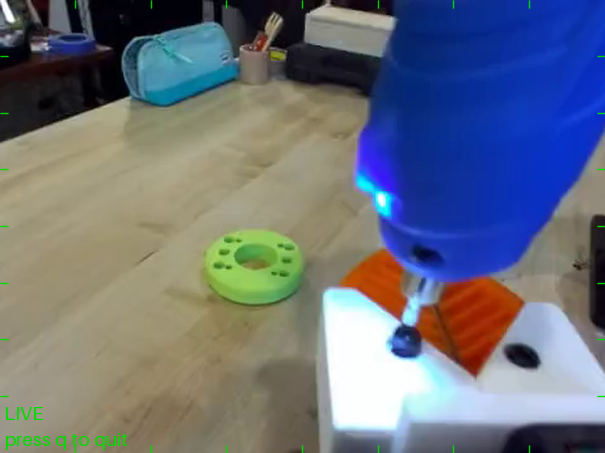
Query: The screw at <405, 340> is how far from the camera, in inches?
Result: 4.9 in
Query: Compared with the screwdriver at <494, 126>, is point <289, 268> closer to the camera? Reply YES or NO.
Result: NO
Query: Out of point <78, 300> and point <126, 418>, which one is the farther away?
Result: point <78, 300>
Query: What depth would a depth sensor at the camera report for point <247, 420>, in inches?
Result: 12.3 in
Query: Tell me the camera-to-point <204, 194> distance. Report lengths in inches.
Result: 21.6 in
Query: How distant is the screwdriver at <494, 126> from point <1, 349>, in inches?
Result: 15.3 in
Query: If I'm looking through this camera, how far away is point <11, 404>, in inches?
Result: 12.2 in
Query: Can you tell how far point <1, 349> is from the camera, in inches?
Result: 13.6 in
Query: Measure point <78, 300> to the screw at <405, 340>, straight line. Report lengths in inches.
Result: 13.7 in
